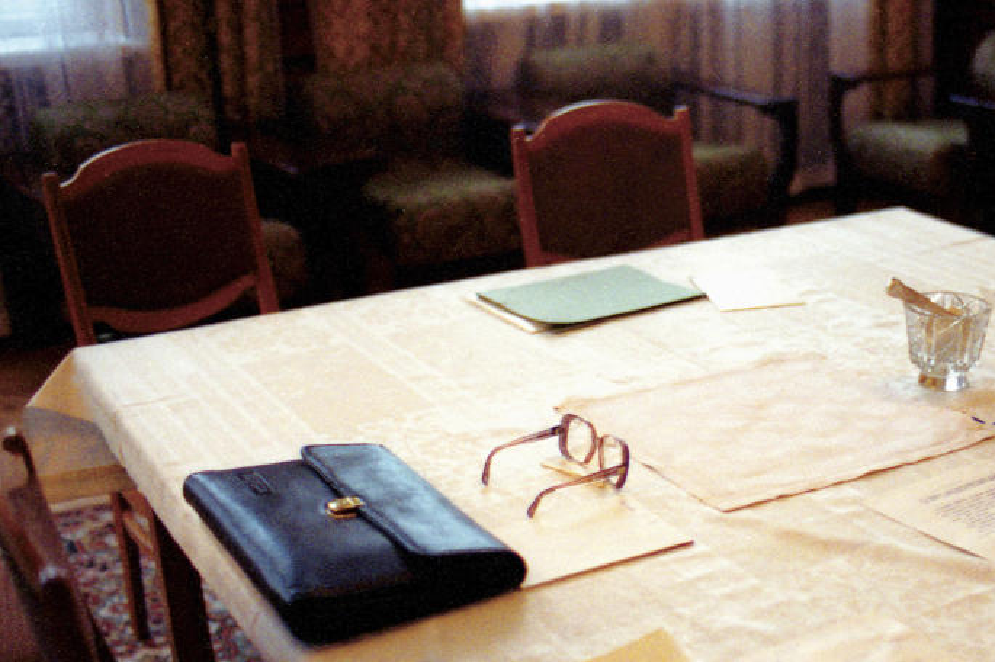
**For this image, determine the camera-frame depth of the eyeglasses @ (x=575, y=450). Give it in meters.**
about 2.31 metres

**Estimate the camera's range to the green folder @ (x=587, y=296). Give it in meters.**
about 2.76 metres

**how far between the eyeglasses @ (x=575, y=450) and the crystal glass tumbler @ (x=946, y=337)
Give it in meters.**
about 0.47 metres

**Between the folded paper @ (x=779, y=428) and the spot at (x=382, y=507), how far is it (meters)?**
about 0.50 metres

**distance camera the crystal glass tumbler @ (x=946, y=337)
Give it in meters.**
about 2.44 metres

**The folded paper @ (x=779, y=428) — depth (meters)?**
about 2.36 metres

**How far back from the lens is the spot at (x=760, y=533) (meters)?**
about 2.14 metres

